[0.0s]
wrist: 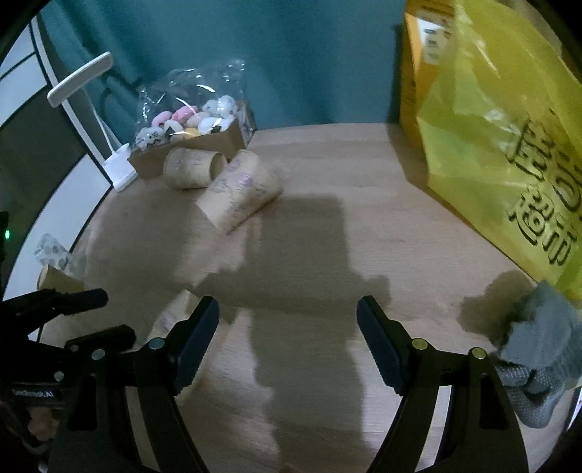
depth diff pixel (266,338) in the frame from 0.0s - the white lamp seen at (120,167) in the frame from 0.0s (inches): -9.3
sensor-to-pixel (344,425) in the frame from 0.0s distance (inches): 4.8
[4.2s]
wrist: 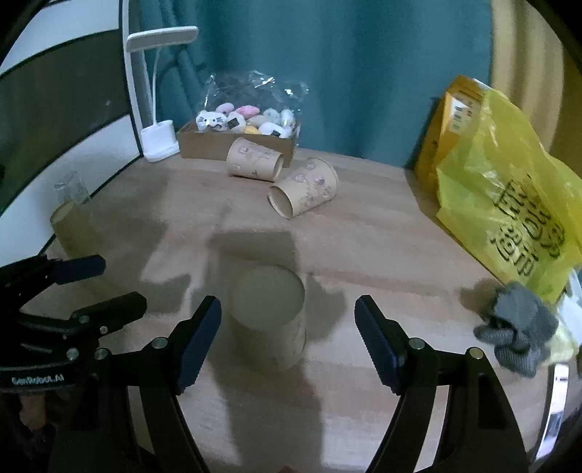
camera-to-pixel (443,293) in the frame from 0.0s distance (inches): 6.3
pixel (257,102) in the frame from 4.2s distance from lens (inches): 15.4
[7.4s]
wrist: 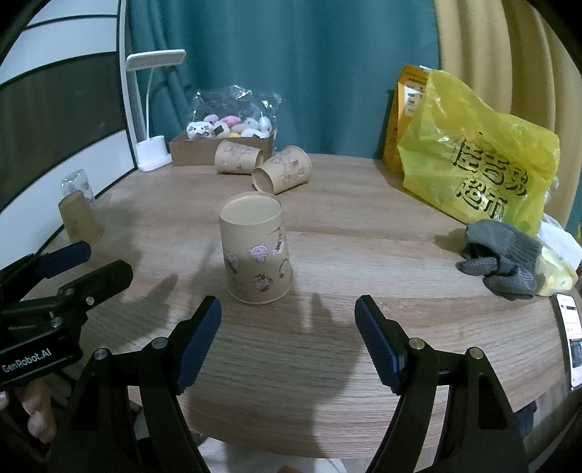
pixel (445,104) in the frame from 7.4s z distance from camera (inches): 10.1
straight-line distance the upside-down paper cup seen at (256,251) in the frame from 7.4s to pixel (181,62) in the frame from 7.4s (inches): 21.4
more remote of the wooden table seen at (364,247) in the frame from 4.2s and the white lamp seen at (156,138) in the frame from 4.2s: white lamp
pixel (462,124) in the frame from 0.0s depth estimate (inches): 5.9
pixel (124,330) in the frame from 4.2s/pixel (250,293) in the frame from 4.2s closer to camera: pixel (250,293) in the frame from 4.2s
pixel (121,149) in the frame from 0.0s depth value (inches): 16.1
